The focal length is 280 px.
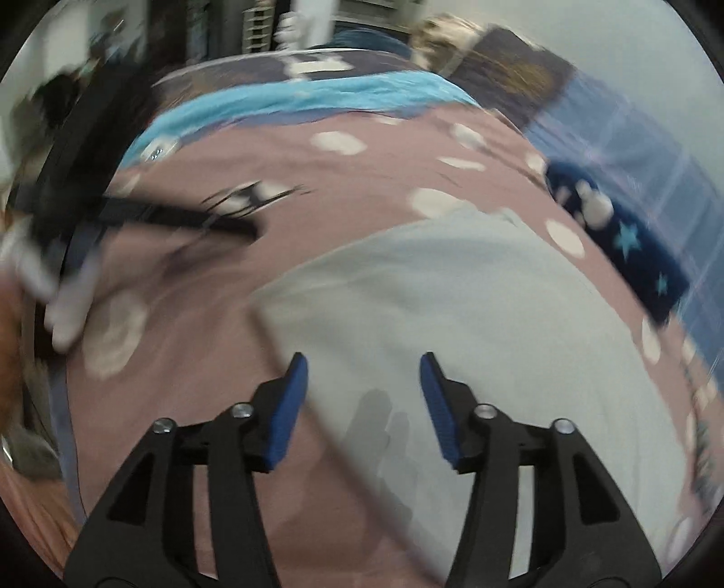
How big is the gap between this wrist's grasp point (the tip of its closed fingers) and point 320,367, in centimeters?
2.6

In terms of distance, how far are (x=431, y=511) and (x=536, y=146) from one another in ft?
3.370

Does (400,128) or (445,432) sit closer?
(445,432)

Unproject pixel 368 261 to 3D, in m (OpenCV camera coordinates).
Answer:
(0.004, -0.017, 0.185)

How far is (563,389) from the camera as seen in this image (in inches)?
5.96

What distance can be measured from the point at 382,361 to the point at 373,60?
820mm

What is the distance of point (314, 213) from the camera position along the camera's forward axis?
233 millimetres

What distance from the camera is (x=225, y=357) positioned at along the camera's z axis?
5.46 inches

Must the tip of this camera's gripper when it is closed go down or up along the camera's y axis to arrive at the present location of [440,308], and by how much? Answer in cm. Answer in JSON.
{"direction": "up", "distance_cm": 2.3}

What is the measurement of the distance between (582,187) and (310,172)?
45.0 centimetres

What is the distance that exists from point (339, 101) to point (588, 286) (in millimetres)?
501

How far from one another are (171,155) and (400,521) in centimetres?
39.7

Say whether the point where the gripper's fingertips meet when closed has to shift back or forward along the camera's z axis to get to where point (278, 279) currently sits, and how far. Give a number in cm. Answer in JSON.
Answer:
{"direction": "forward", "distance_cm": 3.9}

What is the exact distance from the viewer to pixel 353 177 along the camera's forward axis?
288 mm

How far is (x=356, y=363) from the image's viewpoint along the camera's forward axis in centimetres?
14.3

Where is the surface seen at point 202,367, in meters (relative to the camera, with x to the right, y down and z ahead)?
(-0.090, 0.045, 0.132)

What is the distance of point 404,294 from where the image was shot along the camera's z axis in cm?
17.8

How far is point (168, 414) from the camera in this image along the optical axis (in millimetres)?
108

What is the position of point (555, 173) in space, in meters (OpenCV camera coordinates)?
(0.372, -0.220, 0.406)

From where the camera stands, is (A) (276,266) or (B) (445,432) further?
(A) (276,266)

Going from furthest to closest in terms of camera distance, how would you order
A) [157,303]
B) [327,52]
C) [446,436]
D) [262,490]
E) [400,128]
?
[327,52], [400,128], [157,303], [262,490], [446,436]

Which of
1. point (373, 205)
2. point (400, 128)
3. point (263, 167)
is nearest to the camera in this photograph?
point (373, 205)

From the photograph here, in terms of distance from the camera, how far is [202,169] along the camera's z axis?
25.5 cm

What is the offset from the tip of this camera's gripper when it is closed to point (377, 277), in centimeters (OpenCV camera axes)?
(0.8, -4.3, 5.1)

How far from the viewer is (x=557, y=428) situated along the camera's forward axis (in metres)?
0.060

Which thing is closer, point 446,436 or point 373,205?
point 446,436

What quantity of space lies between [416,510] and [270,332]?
0.125m
